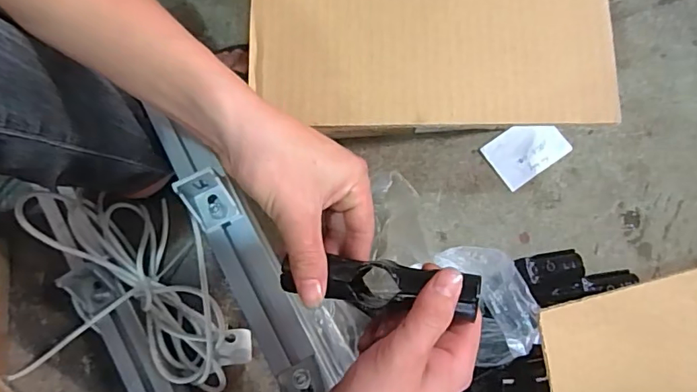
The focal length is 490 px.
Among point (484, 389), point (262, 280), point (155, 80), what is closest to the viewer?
point (155, 80)

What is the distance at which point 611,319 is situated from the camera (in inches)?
14.35

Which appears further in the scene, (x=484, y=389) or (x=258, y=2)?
(x=484, y=389)

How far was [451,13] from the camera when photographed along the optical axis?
0.355 meters

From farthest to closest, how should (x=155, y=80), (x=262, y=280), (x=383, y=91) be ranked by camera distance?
(x=262, y=280) → (x=383, y=91) → (x=155, y=80)

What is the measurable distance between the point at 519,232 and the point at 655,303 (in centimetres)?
22.0

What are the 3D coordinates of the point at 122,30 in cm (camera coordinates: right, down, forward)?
(-12.7, -9.4, 29.7)

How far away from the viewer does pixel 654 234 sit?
56.0 cm

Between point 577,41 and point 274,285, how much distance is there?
1.033 feet

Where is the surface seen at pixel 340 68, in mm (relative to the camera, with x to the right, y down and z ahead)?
(-4, -90, 355)

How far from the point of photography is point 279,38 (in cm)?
36.1

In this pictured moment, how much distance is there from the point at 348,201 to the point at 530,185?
1.132ft

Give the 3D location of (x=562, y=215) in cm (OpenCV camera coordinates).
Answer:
(26.3, 2.4, 58.0)

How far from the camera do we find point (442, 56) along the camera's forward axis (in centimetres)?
34.8

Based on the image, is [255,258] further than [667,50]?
No

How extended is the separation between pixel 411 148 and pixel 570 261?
9.25 inches

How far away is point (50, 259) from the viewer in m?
0.626

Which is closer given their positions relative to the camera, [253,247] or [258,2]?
[258,2]

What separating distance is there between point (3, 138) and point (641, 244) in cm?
61.0

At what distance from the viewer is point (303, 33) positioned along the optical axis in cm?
36.1

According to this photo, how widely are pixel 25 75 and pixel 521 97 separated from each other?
0.311 m

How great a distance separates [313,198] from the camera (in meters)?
0.305

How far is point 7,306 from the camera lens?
609 mm
